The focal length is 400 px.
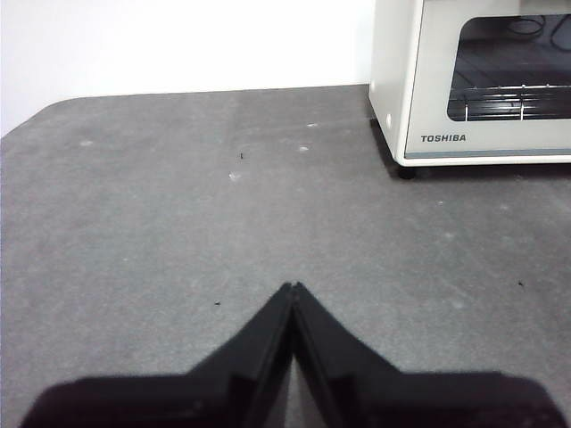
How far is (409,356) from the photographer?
243 millimetres

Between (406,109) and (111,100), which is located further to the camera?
(111,100)

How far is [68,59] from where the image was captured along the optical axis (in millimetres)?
670

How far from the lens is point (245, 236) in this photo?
0.349 m

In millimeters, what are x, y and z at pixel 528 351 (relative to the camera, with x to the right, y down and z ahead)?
(141, 82, 243)

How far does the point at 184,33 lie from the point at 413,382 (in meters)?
0.704

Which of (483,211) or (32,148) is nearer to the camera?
(483,211)

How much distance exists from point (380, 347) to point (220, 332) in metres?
0.102

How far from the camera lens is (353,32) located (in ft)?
2.172

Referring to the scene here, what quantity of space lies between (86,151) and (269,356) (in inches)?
19.88

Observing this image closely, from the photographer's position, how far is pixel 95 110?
0.643 meters

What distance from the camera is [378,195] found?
15.66 inches

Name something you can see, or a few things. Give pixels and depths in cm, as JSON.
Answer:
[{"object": "oven", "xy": [420, 89], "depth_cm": 35.4}]

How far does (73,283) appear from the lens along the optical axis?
12.13 inches

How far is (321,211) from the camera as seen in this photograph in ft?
1.239

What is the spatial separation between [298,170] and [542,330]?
10.76 inches

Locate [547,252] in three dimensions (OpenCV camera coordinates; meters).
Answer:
(0.199, 0.030, 0.317)

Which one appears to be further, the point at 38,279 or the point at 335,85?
the point at 335,85
